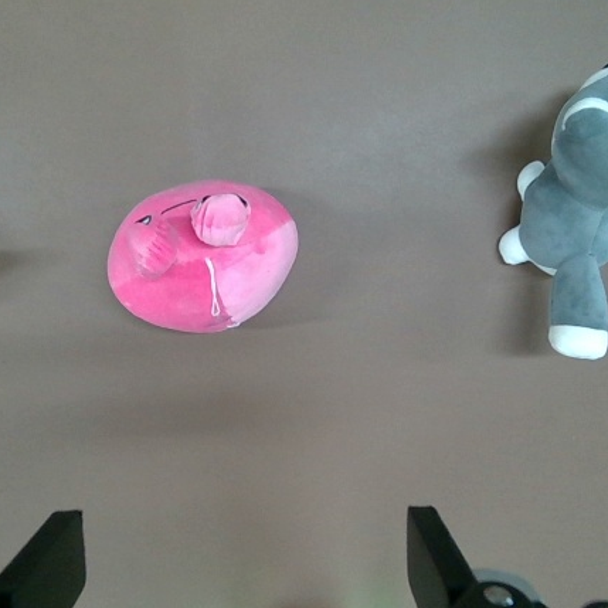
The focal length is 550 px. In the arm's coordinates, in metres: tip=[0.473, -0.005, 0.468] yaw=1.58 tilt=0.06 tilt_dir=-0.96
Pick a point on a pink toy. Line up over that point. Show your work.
Pink toy: pixel (201, 255)
Spot straight below the gripper: (290, 307)
Offset right in the image: about -0.071 m
Offset up in the image: about 0.067 m
Image right, in the arm's axes = (cos(yaw), sin(yaw)) = (cos(1.58), sin(1.58)) = (-0.009, 1.000)
Image up, in the arm's axes = (-sin(yaw), cos(yaw)) = (-1.000, -0.009)
Move = offset right * image right + offset up * image up = -0.071 * (-0.009, 1.000) + 0.067 * (-1.000, -0.009) = (-0.066, -0.072) m
Target = tip + move = (0.473, -0.005) + (-0.066, -0.072) = (0.407, -0.077) m
Distance to move = sqrt((-0.066)^2 + (-0.072)^2) = 0.098 m
Lined up to begin with (within 0.02 m)? 0.098 >= 0.02, so no
